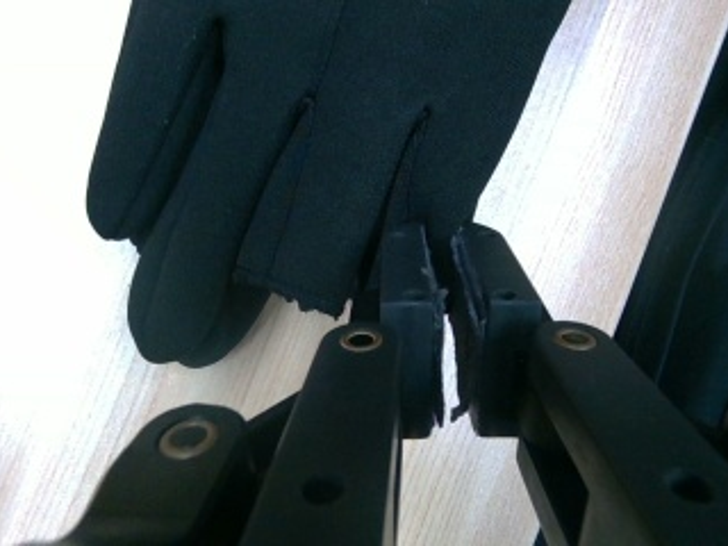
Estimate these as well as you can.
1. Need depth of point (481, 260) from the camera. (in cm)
9.6cm.
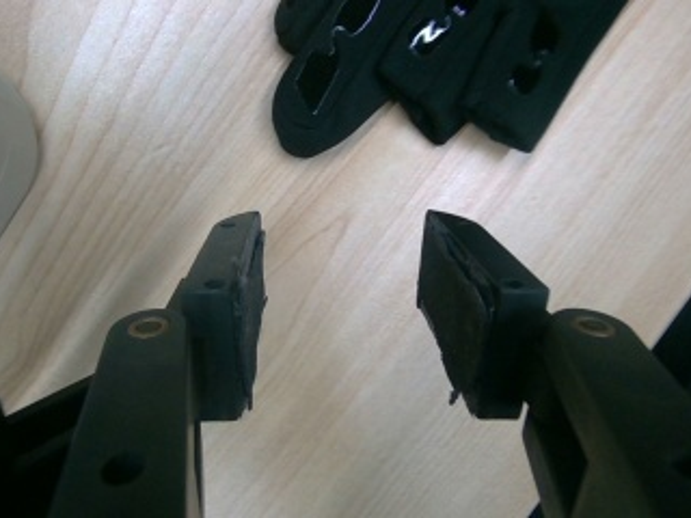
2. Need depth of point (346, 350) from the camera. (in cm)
16.7cm.
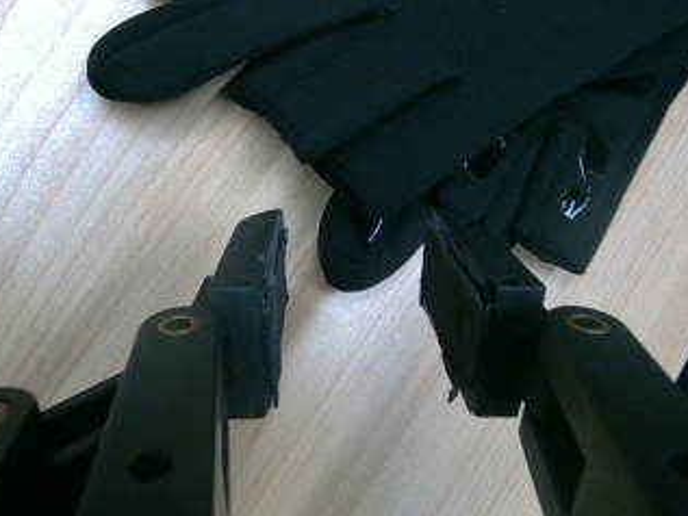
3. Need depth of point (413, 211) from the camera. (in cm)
13.8cm.
